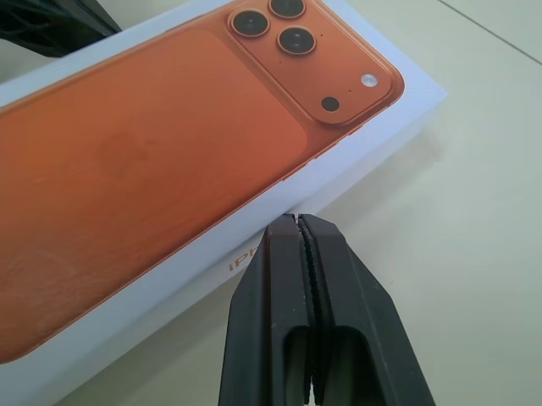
Operator: As seen in the photo, which lies farther from the camera: the surface at (85,13) or the surface at (196,259)?
Robot: the surface at (85,13)
Operator: How far into the scene is the surface at (34,234), counting from the camera?
Robot: 0.093 metres
Operator: How far off is the surface at (115,52) from whoever took this picture?
Robot: 0.119 metres
Operator: how far the surface at (85,13) from the surface at (34,234)
Robot: 0.100 metres
